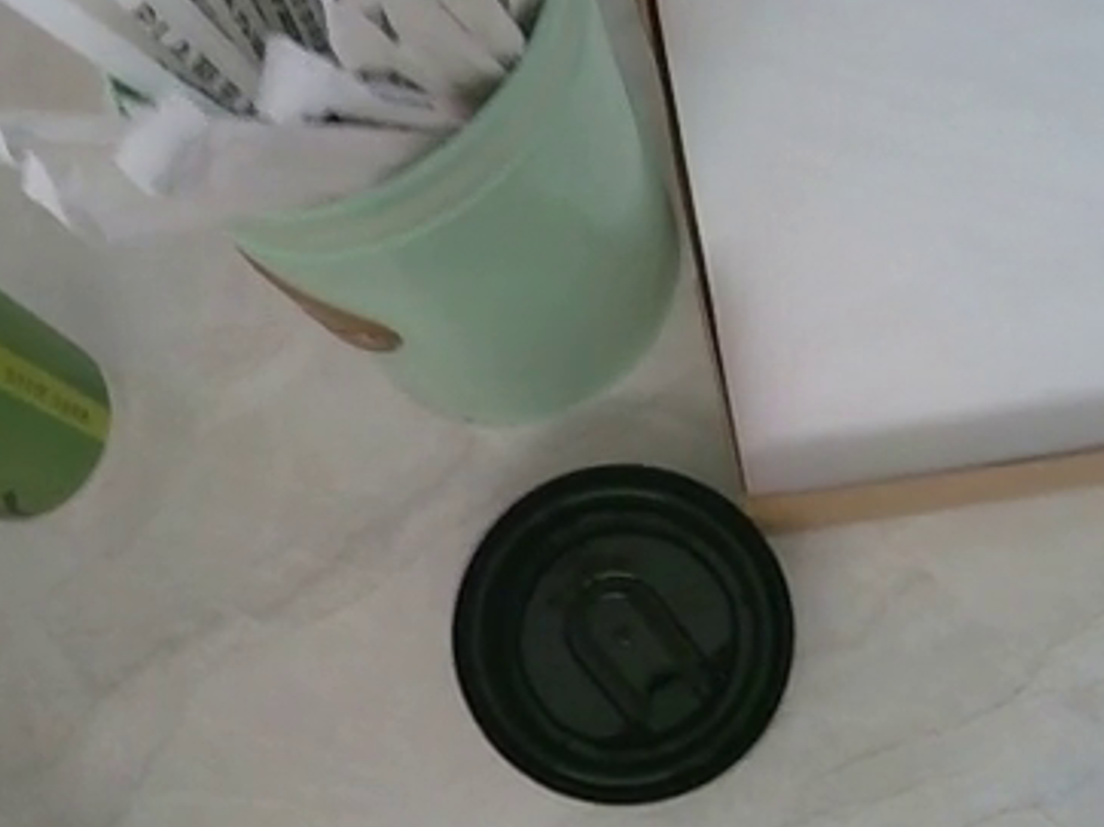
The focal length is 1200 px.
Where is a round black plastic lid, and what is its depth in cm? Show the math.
Location: (620, 611)
Endpoints: (455, 634), (791, 634)
Size in the image = 791 - 455 = 336 px
Real size ≈ 8.8 cm
Distance = focal length · real size / size in the image = 1200 · 8.8 / 336 = 31.4 cm
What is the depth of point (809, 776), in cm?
32.6
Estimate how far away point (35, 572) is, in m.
0.420
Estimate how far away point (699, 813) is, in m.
0.332
